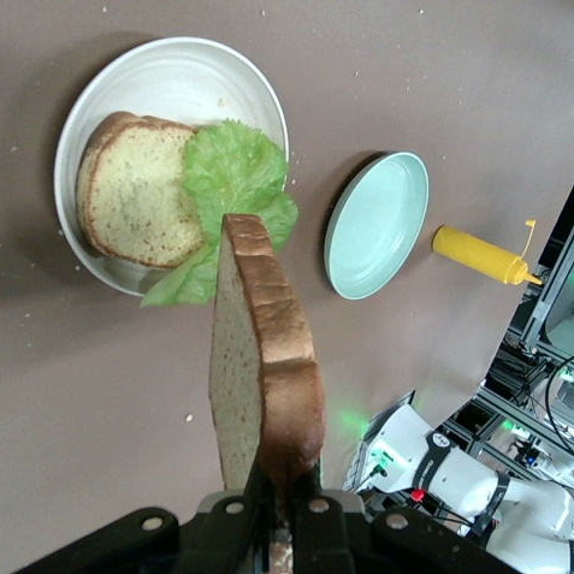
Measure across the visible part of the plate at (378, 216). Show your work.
Physical size ≈ 19.9 cm
Edges: (340, 293), (411, 152)
Apparent size = √((411 - 340)² + (293 - 152)²) = 158 px
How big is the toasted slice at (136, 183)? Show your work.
Physical size ≈ 10.9 cm
Edges: (130, 113), (143, 263)
Apparent size = √((143 - 130)² + (263 - 113)²) = 151 px
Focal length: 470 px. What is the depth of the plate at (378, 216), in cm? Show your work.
Distance = focal length · physical size / apparent size = 470 · 19.9 / 158 = 59.2 cm
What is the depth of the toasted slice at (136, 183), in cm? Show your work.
Distance = focal length · physical size / apparent size = 470 · 10.9 / 151 = 33.9 cm
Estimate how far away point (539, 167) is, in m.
1.063
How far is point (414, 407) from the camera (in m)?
1.171
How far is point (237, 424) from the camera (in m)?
0.162
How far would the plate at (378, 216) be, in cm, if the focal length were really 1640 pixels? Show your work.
Distance = focal length · physical size / apparent size = 1640 · 19.9 / 158 = 206.6 cm
